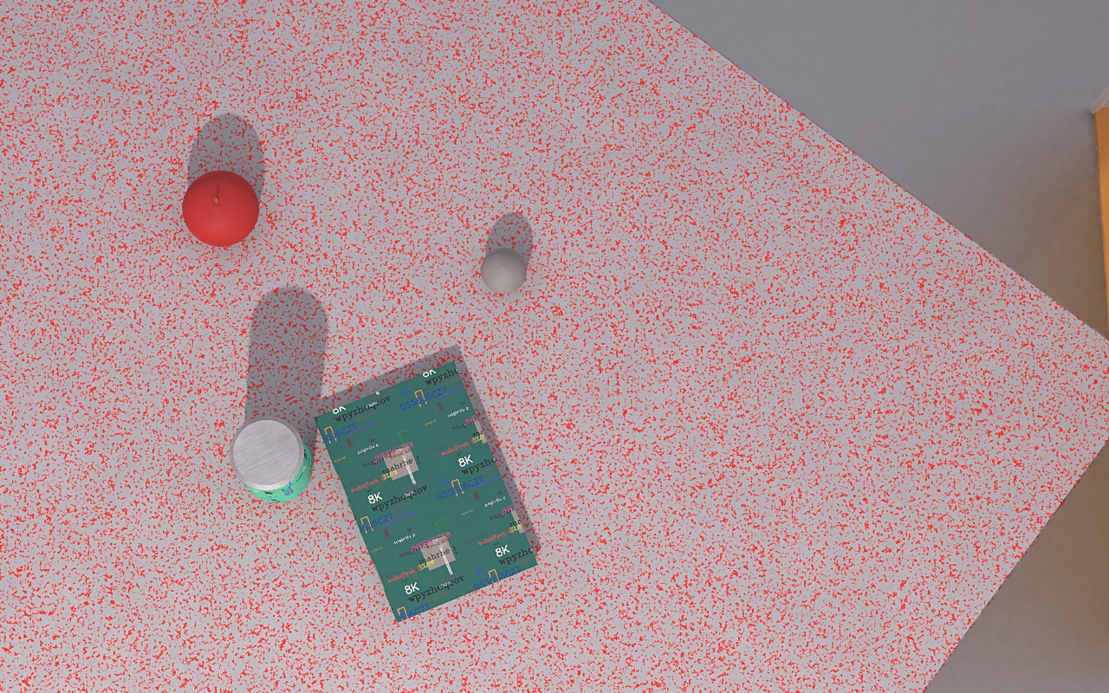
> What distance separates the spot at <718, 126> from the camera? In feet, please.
9 ft
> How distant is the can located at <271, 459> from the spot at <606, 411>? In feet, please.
1 ft
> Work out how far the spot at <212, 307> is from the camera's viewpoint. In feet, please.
9 ft
